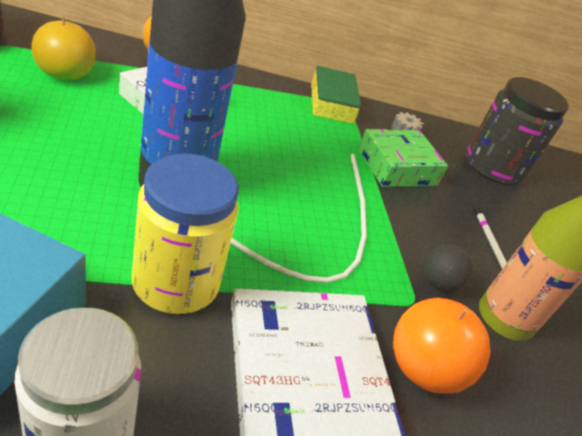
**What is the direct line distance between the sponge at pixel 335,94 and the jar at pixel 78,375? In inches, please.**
~21 in

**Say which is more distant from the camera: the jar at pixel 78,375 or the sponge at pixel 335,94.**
the sponge

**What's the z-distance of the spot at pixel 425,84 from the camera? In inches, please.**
~40 in

